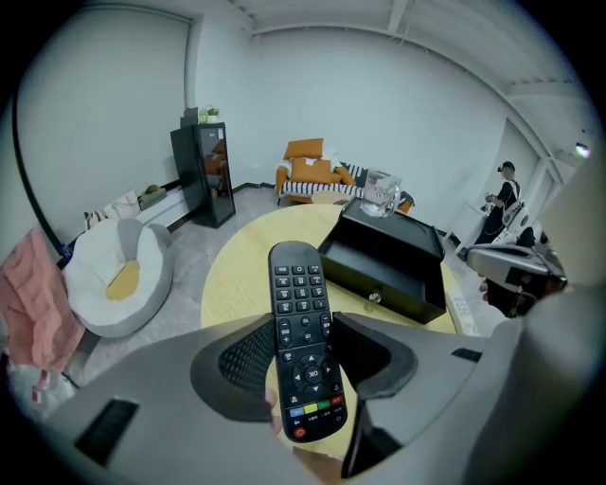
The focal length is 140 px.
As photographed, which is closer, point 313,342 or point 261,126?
point 313,342

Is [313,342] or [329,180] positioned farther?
[329,180]

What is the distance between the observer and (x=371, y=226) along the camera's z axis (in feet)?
0.91

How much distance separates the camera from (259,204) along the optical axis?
2.02 metres

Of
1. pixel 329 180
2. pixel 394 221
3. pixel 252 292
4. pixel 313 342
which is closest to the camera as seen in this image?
pixel 313 342

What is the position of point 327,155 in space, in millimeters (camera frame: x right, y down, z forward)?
(355, -1274, 1823)

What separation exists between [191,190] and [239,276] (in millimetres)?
1531

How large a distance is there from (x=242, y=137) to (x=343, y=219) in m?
2.54

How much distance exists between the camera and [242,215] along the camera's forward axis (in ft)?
5.71

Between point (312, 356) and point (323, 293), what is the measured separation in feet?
0.14

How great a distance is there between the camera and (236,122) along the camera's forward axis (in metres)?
1.63

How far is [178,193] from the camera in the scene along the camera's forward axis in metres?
1.29

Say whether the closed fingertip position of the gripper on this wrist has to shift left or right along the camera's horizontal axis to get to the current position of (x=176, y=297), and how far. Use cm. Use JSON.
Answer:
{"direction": "left", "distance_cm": 94.9}

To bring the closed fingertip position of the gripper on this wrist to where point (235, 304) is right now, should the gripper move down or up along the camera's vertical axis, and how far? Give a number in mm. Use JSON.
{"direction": "down", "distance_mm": 40}

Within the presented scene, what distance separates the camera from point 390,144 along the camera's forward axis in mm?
1603

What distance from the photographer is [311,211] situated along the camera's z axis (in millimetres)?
452

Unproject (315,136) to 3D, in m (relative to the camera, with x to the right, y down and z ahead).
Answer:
(0.204, -1.616, 1.826)

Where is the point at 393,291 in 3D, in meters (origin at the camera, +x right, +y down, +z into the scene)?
(0.136, 0.068, 0.188)

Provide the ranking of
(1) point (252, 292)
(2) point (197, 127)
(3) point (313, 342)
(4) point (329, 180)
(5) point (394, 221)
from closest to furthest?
(3) point (313, 342), (1) point (252, 292), (5) point (394, 221), (2) point (197, 127), (4) point (329, 180)

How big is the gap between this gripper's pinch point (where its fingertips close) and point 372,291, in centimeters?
14.8

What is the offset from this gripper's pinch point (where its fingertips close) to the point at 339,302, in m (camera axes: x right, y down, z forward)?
(0.054, 0.041, 0.115)

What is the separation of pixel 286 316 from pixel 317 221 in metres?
0.35

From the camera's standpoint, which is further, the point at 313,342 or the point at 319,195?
the point at 319,195

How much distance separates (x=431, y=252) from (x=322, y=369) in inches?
11.94

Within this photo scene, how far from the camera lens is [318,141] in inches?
69.32

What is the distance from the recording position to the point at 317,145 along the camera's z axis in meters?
1.75

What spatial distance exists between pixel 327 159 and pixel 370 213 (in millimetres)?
1892
